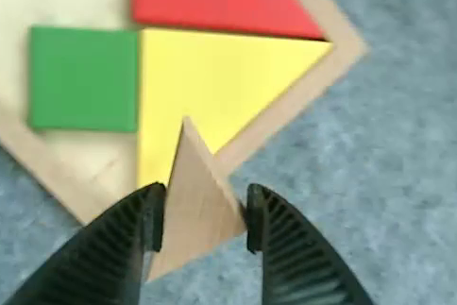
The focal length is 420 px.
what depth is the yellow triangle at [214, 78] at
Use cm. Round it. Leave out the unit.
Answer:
15
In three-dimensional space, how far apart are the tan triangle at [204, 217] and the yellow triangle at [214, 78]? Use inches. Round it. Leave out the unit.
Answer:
2
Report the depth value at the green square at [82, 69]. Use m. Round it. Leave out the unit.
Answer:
0.14
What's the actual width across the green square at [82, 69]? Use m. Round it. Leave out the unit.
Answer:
0.03
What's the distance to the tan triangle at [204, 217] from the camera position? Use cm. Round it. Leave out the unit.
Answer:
11
